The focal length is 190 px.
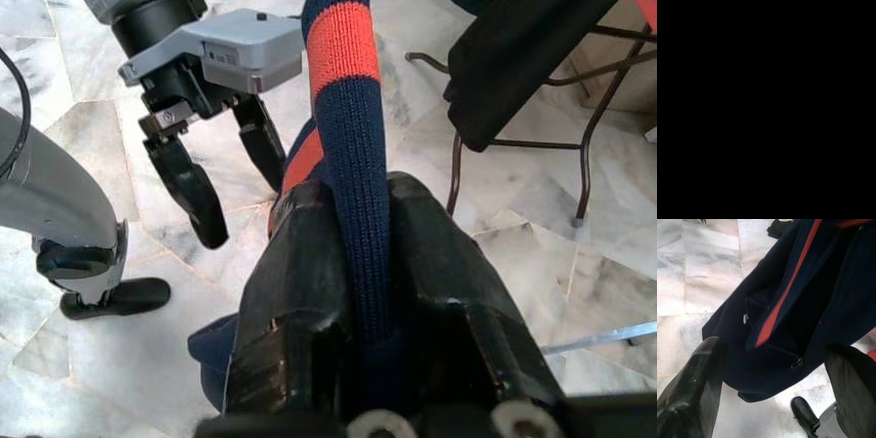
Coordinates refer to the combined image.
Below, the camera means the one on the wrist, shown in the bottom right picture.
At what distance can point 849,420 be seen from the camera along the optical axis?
0.253 feet

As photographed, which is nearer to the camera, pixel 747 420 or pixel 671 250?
pixel 747 420

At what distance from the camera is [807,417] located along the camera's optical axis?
2.220ft

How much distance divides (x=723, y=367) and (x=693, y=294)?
0.832m

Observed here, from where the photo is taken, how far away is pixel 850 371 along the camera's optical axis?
0.249ft

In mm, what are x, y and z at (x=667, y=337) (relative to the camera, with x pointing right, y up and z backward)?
(-398, -36, -730)

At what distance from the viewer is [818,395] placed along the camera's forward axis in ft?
2.506

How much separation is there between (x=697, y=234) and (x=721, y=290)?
1.262 ft

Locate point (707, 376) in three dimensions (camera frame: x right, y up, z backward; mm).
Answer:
(-20, -16, -63)

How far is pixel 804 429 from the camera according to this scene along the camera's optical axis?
678 mm

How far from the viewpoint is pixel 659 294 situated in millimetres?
798

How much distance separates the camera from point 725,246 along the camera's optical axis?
100.1 centimetres

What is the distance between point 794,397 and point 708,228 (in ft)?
3.235

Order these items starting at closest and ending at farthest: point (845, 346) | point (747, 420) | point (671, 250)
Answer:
point (845, 346) → point (747, 420) → point (671, 250)

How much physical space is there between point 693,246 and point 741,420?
865 mm

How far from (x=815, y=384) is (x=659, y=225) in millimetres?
1109

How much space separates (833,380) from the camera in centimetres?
9.2

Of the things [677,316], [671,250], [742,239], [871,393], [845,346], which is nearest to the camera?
[871,393]

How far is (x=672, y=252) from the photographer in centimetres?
90.3

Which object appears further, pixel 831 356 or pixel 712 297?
pixel 712 297

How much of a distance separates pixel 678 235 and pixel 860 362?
44.62 inches

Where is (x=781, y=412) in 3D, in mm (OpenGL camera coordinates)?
(57, -318, -696)
